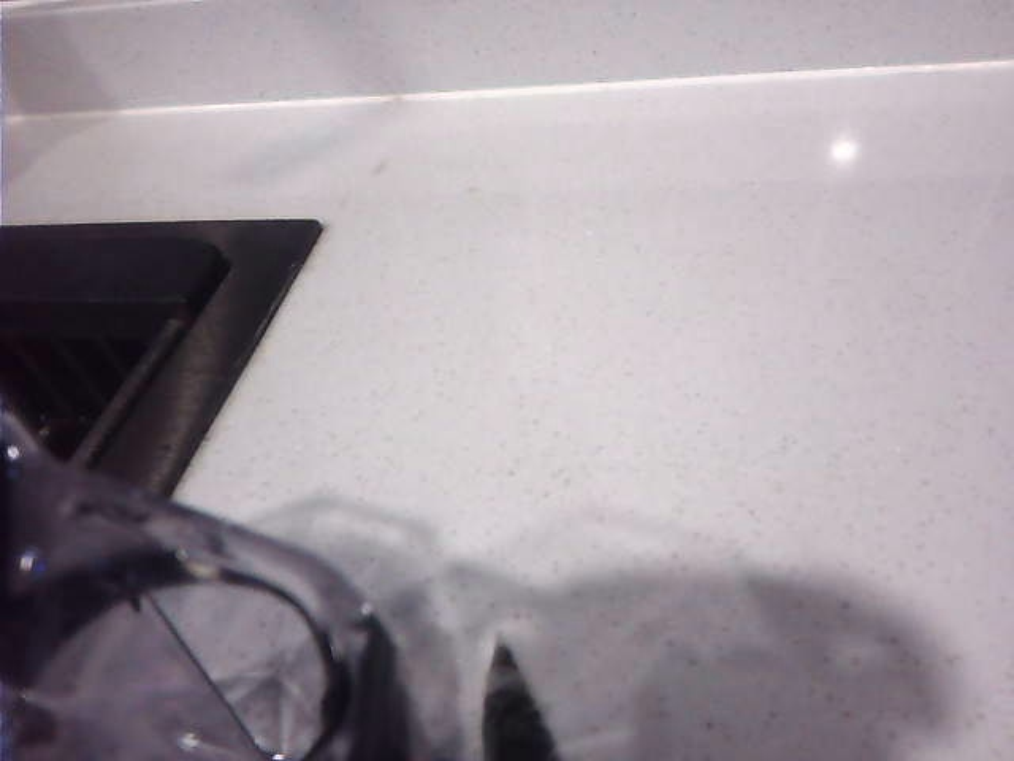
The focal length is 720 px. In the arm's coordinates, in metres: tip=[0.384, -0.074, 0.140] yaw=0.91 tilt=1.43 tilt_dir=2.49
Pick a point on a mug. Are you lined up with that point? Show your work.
Mug: at (176, 636)
Going straight down, the gripper lands: below the image
Error right in the image ≈ -0.072 m
Error up in the image ≈ 0.036 m
Image right, in the arm's axes = (cos(yaw), sin(yaw)) = (cos(0.91), sin(0.91)) = (0.614, 0.790)
Image up, in the arm's axes = (-sin(yaw), cos(yaw)) = (-0.790, 0.614)
Move = error right * image right + error up * image up = -0.072 * (0.614, 0.790) + 0.036 * (-0.790, 0.614) = (-0.073, -0.035) m
Target = tip + move = (0.384, -0.074) + (-0.073, -0.035) = (0.311, -0.109) m
Distance to move = sqrt((-0.073)^2 + (-0.035)^2) = 0.081 m
Lined up (within 0.02 m)? 0.081 >= 0.02, so no
